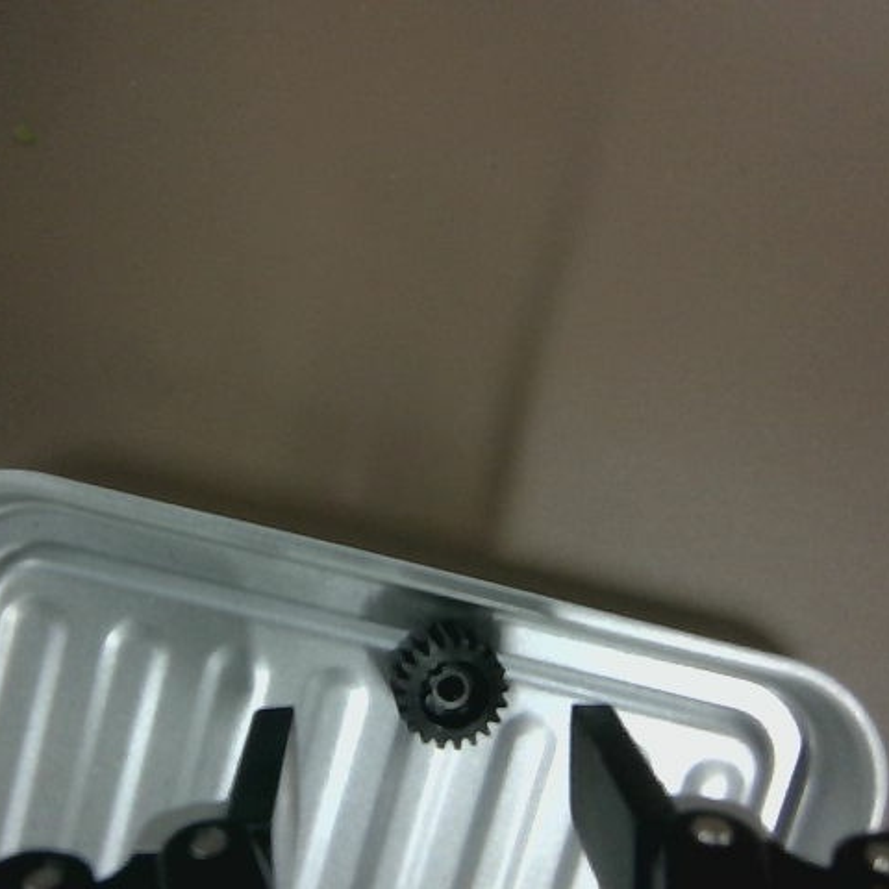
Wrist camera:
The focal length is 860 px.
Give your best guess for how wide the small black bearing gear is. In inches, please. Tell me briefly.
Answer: Around 0.9 inches, I'd say.
